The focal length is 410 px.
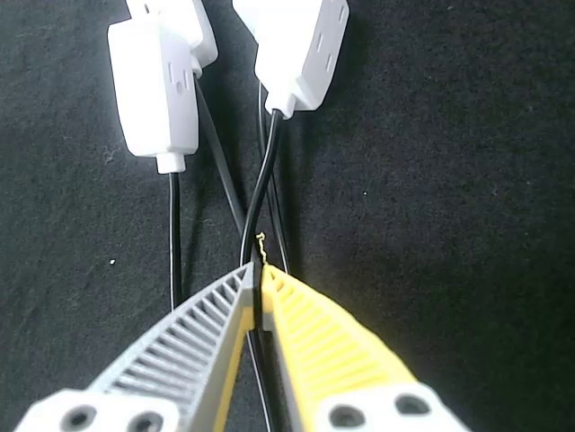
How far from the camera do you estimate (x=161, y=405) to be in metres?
0.07

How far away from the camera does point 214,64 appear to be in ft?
0.60

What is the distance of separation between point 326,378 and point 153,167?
0.427 ft

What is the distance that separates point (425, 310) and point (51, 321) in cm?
15.7

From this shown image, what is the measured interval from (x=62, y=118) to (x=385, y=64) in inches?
6.32

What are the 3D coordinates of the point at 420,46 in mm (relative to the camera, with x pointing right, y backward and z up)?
(54, -157, 62)

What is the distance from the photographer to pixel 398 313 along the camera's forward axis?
0.14 m

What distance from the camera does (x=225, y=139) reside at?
173 millimetres

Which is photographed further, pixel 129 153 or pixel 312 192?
pixel 129 153

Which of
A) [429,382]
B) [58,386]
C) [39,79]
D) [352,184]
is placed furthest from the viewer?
[39,79]

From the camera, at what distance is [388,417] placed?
0.07 m

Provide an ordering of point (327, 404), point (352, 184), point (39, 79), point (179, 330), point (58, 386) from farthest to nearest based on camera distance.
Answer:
point (39, 79) > point (58, 386) > point (352, 184) > point (179, 330) > point (327, 404)

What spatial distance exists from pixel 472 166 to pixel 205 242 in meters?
0.10

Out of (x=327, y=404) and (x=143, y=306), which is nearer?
(x=327, y=404)

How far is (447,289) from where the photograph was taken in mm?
134

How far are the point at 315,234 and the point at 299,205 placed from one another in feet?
0.04

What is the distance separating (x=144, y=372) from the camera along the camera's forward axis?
84 mm

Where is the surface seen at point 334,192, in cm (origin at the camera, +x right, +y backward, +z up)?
(2.1, -15.4, 0.7)

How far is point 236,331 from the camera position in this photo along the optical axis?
4.22 inches

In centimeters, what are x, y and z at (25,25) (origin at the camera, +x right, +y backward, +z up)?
(-14.7, -23.8, 10.8)

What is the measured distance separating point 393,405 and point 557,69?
0.13 meters

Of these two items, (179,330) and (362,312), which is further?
(362,312)

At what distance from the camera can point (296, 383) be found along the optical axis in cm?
8.6
